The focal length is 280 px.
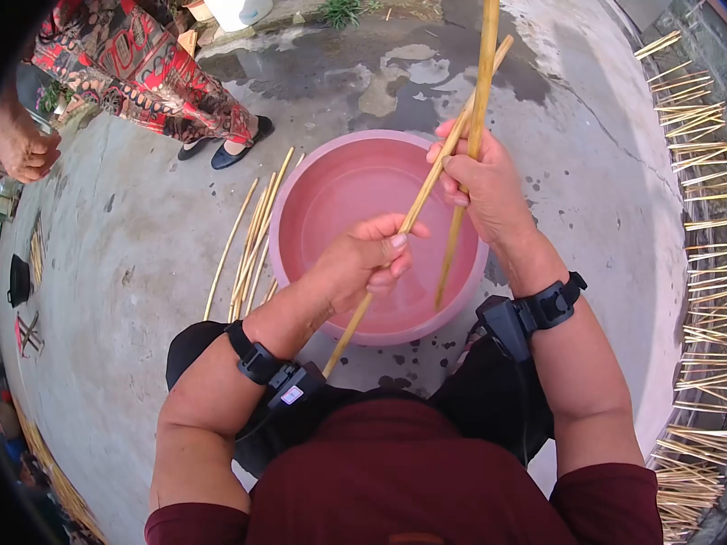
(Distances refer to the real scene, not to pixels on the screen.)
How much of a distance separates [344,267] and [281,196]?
43.4cm

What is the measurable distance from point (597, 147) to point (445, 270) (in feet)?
3.187

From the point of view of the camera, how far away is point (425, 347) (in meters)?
0.699

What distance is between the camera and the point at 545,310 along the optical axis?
0.208 meters

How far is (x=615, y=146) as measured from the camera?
0.694 metres

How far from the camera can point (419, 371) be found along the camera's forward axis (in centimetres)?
69.2

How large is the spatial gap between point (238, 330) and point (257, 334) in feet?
0.081

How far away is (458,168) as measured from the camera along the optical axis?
8.35 inches

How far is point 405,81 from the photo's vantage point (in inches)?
30.82

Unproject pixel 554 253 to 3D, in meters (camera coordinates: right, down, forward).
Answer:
(0.169, -0.017, 0.206)

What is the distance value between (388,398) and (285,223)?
438 millimetres

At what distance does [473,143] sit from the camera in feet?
0.683

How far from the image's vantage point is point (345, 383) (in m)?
0.712

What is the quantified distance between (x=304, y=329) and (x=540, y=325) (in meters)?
0.227

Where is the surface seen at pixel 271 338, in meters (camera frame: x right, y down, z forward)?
(-0.089, 0.063, 0.253)

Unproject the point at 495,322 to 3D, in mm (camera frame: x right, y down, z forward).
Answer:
(119, 46, 232)

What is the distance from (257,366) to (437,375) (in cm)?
56.2

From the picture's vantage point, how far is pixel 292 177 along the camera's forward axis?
61.5 centimetres
